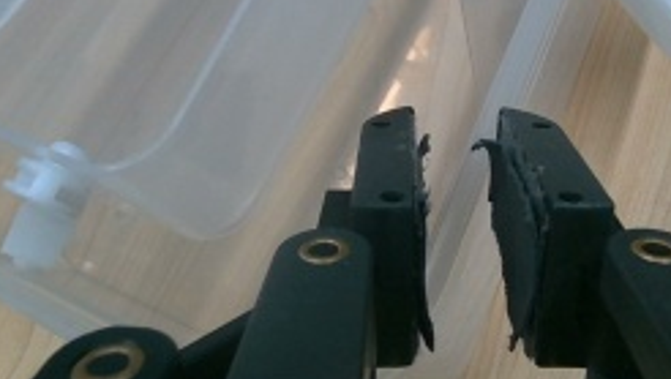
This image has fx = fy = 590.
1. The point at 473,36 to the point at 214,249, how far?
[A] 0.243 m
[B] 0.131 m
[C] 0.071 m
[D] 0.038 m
B
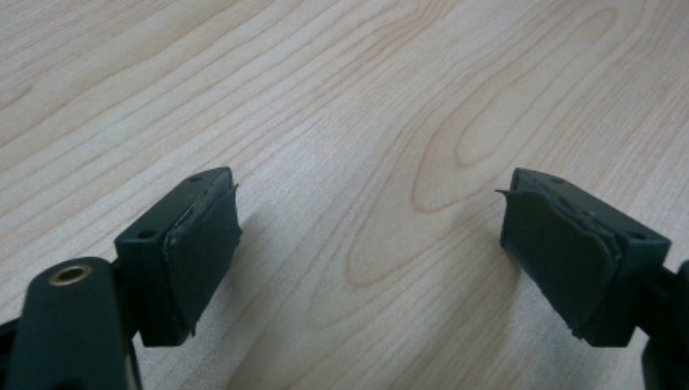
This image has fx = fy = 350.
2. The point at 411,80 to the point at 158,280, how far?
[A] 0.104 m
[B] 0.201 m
A
